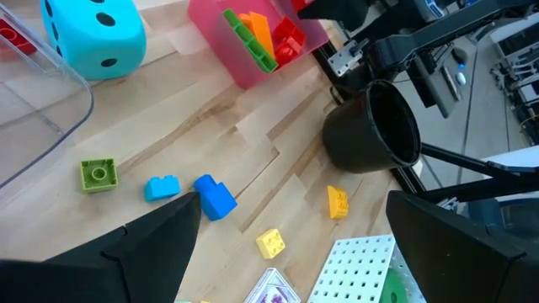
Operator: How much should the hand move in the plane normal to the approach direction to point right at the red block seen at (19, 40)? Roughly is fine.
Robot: 27 centimeters to the left, then 7 centimeters up
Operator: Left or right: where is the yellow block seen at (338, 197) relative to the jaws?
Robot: Right
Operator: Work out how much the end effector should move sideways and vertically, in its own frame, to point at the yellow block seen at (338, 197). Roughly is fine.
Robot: 11 centimeters to the right, then 20 centimeters down
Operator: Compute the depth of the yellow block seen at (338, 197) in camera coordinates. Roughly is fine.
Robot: 52 centimeters
